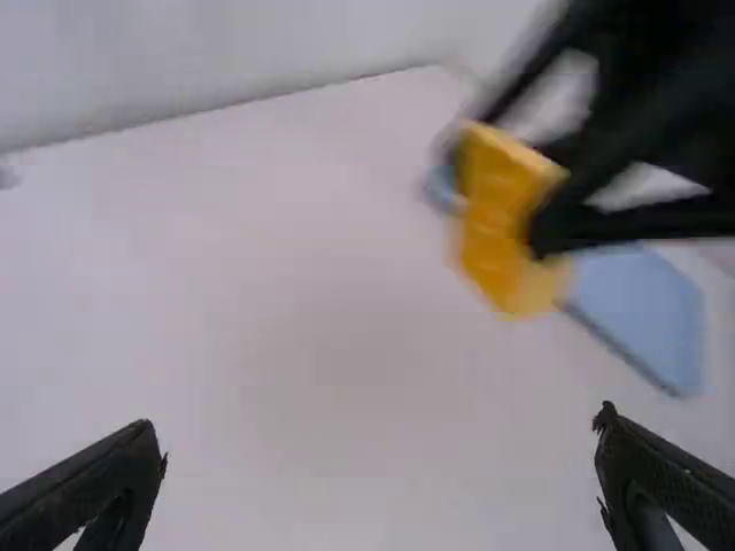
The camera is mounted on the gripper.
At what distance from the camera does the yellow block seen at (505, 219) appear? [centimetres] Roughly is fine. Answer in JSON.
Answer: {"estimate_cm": 11}
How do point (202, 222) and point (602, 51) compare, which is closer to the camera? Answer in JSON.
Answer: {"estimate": "point (602, 51)"}
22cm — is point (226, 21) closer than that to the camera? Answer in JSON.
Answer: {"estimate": false}
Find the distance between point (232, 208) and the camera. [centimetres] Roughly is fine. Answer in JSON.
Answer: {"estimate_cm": 39}
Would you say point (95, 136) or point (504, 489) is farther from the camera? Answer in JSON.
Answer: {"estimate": "point (95, 136)"}
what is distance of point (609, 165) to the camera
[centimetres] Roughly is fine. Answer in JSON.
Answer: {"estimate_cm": 10}
